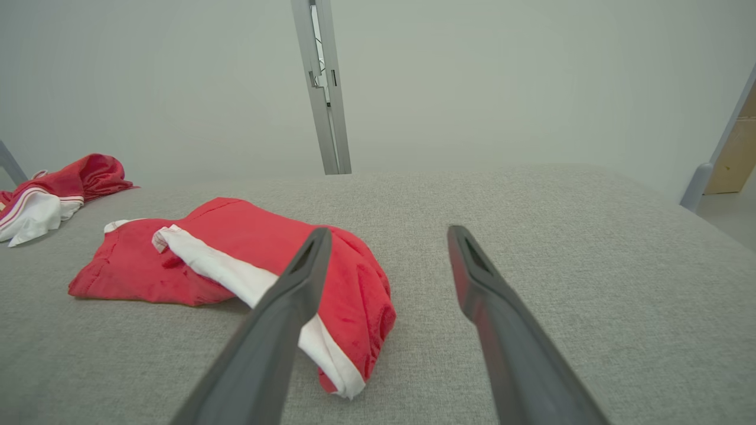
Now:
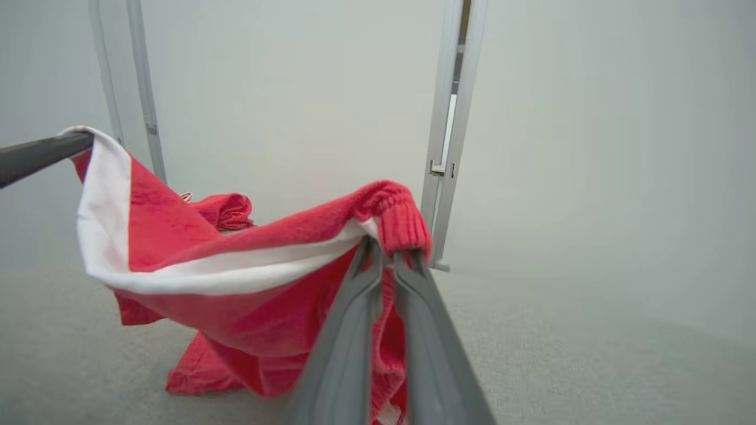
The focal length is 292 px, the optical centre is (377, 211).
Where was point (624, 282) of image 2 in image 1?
[506, 143]
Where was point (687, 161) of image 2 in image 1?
[536, 15]
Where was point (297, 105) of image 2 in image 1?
[142, 42]
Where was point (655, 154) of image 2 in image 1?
[508, 14]
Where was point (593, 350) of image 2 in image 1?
[465, 189]
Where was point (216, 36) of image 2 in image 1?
out of view
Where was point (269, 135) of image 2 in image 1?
[124, 86]
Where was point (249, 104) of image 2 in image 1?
[85, 55]
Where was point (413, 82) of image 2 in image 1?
out of view
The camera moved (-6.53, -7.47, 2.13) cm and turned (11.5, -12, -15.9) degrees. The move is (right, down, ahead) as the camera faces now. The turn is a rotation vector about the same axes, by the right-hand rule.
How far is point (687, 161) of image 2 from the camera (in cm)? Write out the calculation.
Match in image 1: (536, 15)
Lens distortion: too large to triangulate
Depth ≈ 53.8 cm
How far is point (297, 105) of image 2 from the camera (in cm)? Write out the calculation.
Match in image 1: (142, 42)
Lens distortion: too large to triangulate
Depth ≈ 79.8 cm
